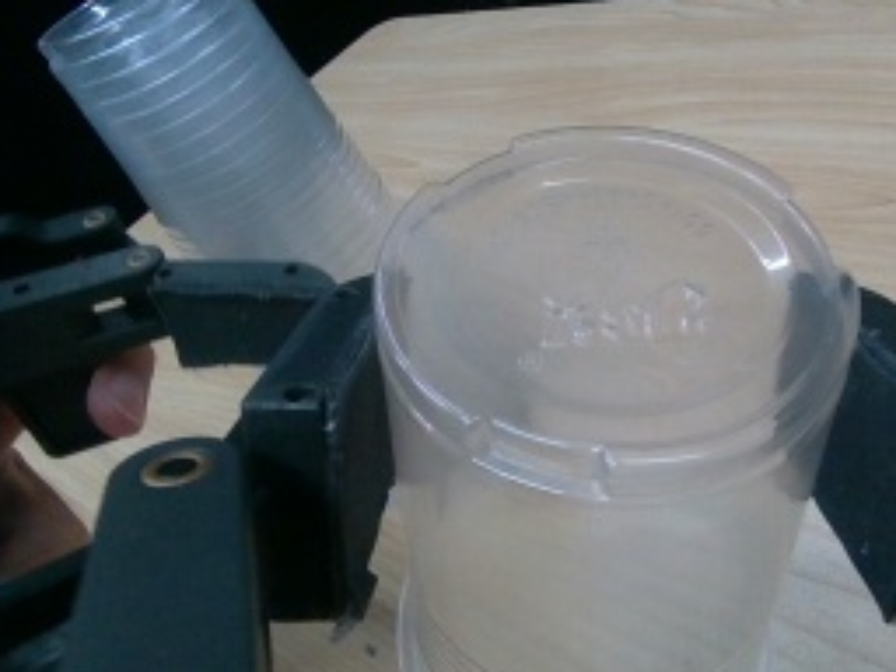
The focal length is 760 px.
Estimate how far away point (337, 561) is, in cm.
7.1
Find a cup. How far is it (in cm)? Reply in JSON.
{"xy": [180, 75], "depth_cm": 17.8}
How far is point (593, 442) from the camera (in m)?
0.066
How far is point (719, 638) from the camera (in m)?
0.083
